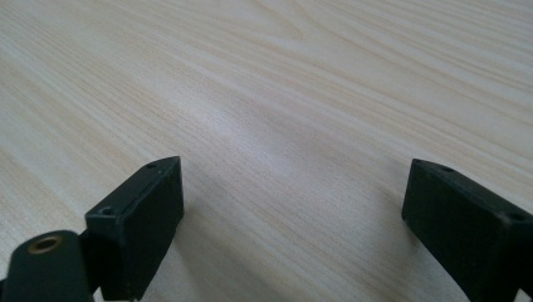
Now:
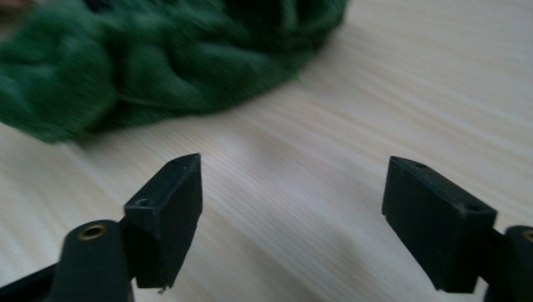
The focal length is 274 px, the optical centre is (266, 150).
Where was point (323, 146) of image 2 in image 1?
[286, 96]
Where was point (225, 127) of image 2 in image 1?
[169, 78]
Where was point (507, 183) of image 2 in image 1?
[497, 131]
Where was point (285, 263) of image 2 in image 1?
[234, 233]
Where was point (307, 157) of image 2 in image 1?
[265, 109]
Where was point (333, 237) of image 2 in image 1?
[294, 200]
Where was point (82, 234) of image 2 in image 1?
on the gripper
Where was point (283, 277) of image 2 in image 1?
[231, 250]
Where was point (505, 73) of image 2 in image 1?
[497, 11]
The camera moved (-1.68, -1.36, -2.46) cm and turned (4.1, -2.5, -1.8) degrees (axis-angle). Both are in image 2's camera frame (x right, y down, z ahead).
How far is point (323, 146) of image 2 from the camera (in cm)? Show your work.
In image 1: (286, 96)
Lens distortion: small
Corrected for the turn = (286, 96) rotated by (-4.1, 2.5, 1.8) degrees = (299, 117)
Shift in y = 117 − 146 = -29 px
Pixels from centre = 117 − 150 = -33 px
Depth = (focal length × move down − pixels from centre × move ahead) ÷ shift = (274 × (-1.36) − (-33) × (-2.46)) ÷ (-29) = (-372.64 − 81.18) ÷ (-29) = -453.82 ÷ (-29) = 15.6 cm
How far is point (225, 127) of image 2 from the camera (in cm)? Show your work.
In image 1: (169, 78)
Lens distortion: small
Corrected for the turn = (169, 78) rotated by (-4.1, 2.5, 1.8) degrees = (186, 97)
Shift in x = 186 − 225 = -39 px
Pixels from centre = 186 − 266 = -80 px
Depth = (focal length × move right − pixels from centre × move ahead) ÷ shift = (274 × (-1.68) − (-80) × (-2.46)) ÷ (-39) = (-460.32 − 196.8) ÷ (-39) = -657.12 ÷ (-39) = 16.8 cm
